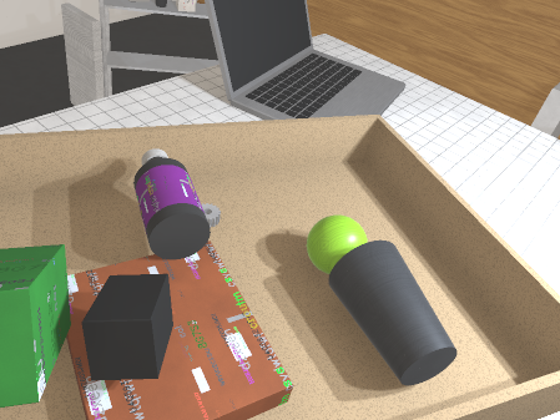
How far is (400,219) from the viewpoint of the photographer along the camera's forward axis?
629mm

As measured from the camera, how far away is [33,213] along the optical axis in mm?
521

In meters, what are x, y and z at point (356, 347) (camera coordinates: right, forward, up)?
(0.072, 0.468, -0.130)

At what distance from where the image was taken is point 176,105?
0.755 meters

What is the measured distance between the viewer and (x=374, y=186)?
0.676m

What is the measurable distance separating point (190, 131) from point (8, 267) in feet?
0.979

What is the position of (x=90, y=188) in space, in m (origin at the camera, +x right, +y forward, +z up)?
(-0.225, 0.568, 0.025)

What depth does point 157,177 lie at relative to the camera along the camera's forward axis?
18.70 inches

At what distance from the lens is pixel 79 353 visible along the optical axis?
38.1 centimetres

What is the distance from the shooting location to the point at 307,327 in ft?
1.558

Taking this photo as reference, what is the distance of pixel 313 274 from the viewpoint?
0.529m

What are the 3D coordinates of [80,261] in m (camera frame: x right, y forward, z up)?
(-0.201, 0.485, -0.051)

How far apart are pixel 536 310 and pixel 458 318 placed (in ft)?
0.242

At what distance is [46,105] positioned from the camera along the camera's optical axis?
2.302 m
